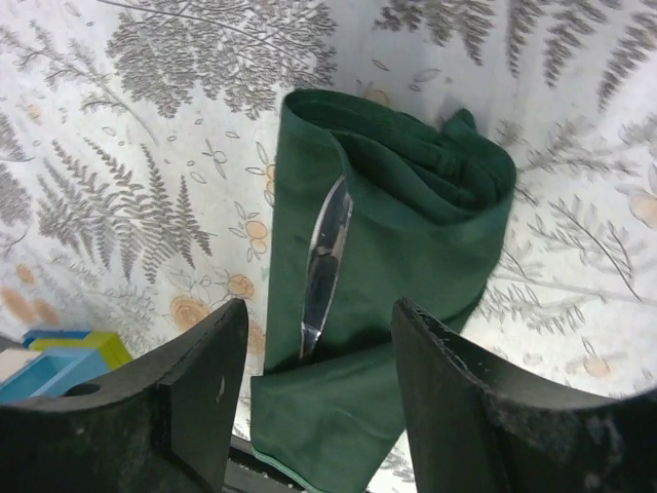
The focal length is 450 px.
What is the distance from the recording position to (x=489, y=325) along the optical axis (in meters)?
0.21

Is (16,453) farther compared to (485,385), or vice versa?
(485,385)

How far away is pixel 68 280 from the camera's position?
0.34 m

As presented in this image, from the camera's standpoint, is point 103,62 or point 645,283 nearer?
point 645,283

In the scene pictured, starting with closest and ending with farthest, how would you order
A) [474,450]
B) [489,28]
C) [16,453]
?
[16,453] < [474,450] < [489,28]

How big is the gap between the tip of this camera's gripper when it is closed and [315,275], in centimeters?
6.7

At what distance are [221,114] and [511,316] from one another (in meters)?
0.16

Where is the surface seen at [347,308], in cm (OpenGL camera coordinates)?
(0.9, -3.1, -21.9)

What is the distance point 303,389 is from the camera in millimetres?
251

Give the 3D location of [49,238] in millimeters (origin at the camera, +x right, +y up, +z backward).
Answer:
(-203, 6, -318)

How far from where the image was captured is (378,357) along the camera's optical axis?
0.22 meters

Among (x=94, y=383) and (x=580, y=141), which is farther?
(x=580, y=141)

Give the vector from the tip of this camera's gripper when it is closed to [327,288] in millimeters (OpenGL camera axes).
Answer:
(3, 0, -68)

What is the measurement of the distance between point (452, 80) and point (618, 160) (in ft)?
0.21

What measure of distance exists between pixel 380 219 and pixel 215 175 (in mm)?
99

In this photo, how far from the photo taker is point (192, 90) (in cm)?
20.9

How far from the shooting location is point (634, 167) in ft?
0.50

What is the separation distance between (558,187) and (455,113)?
4.8 cm

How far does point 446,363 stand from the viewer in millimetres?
88

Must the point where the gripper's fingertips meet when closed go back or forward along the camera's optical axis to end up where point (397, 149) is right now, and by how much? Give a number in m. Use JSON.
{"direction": "forward", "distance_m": 0.024}

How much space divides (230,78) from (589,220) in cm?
15.9

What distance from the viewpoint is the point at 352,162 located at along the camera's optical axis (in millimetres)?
176

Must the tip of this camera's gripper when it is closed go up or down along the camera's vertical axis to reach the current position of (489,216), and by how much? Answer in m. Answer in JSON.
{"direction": "up", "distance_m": 0.031}

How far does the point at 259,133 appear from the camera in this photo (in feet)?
0.68

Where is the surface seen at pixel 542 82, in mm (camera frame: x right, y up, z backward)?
(73, 56, -152)

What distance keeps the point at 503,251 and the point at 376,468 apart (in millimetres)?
163

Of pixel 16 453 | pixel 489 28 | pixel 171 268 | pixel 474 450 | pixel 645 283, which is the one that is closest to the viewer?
pixel 16 453
